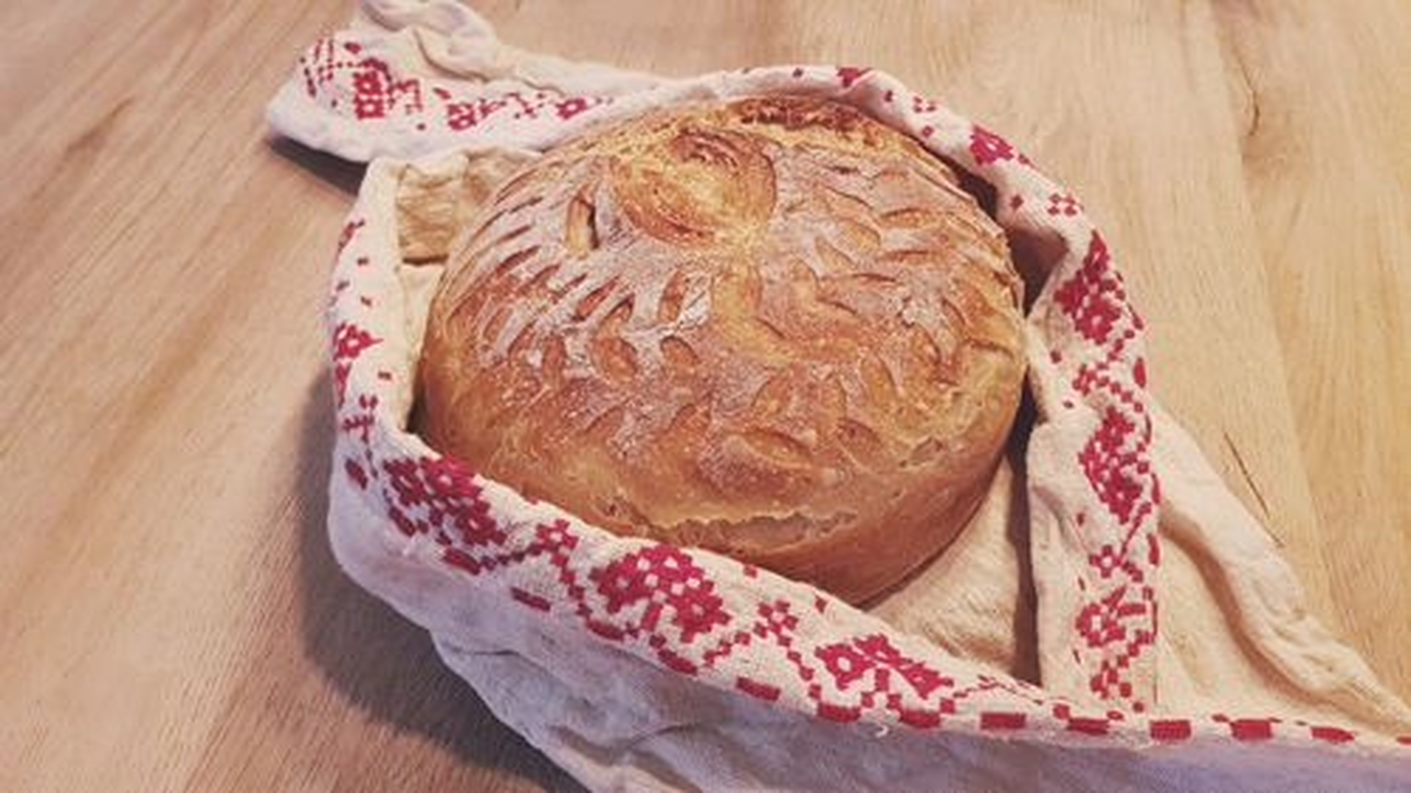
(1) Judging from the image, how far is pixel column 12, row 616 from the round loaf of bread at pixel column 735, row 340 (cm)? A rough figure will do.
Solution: 34 centimeters
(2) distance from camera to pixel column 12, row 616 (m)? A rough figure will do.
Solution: 0.83 meters
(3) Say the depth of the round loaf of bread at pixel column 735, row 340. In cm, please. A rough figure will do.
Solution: 73 centimeters
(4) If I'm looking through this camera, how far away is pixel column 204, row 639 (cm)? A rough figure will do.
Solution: 82 centimeters
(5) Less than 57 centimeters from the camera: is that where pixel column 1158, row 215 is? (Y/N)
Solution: N
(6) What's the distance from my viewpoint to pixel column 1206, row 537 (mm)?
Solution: 805 millimeters
